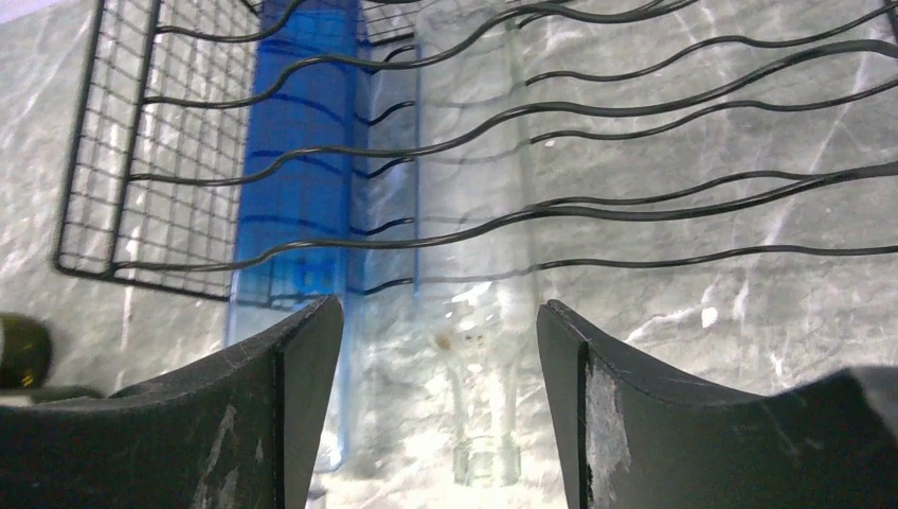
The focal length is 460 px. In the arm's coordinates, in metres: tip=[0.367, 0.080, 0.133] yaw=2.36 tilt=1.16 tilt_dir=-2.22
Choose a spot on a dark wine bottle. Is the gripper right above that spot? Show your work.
Dark wine bottle: at (27, 345)
Going straight down, the gripper lands at: (510, 341)
Offset right in the picture ≈ -0.373 m
Offset up in the picture ≈ 0.002 m
Picture right, in the arm's axes = (cos(yaw), sin(yaw)) = (cos(2.36), sin(2.36)) = (-0.710, 0.704)
Picture up, in the arm's axes = (-sin(yaw), cos(yaw)) = (-0.704, -0.710)
Move = offset right · picture right + offset up · picture up = -0.373 · (-0.710, 0.704) + 0.002 · (-0.704, -0.710) = (0.263, -0.264) m
Target = tip + move = (0.367, 0.080) + (0.263, -0.264) = (0.630, -0.184) m
Distance to move = √(0.263² + (-0.264)²) = 0.373 m
Lined up (within 0.02 m)? 0.373 ≥ 0.02, so no
